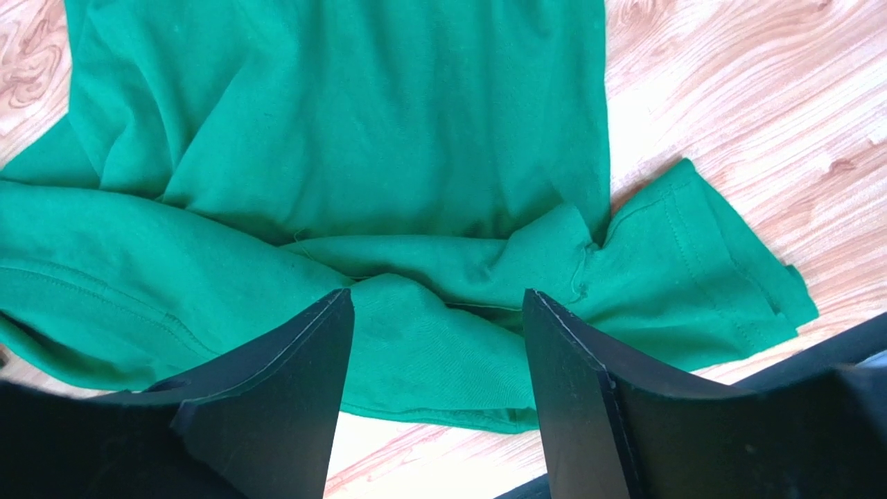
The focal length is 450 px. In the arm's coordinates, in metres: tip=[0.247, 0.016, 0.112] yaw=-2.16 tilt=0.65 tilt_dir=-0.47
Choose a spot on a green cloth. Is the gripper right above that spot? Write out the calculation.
Green cloth: pixel (306, 147)
Spot straight below the gripper: (453, 241)
Error right in the image ≈ -0.079 m
Error up in the image ≈ 0.048 m
Image right, in the arm's axes = (cos(yaw), sin(yaw)) = (cos(-2.16), sin(-2.16)) = (-0.556, -0.831)
Image up, in the arm's axes = (-sin(yaw), cos(yaw)) = (0.831, -0.556)
Move = error right × image right + error up × image up = -0.079 × (-0.556, -0.831) + 0.048 × (0.831, -0.556) = (0.084, 0.039) m
Goal = tip + move = (0.247, 0.016) + (0.084, 0.039) = (0.331, 0.055) m
Distance to move = √(0.084² + 0.039²) = 0.093 m
Lined up (within 0.02 m)? 0.093 ≥ 0.02, so no
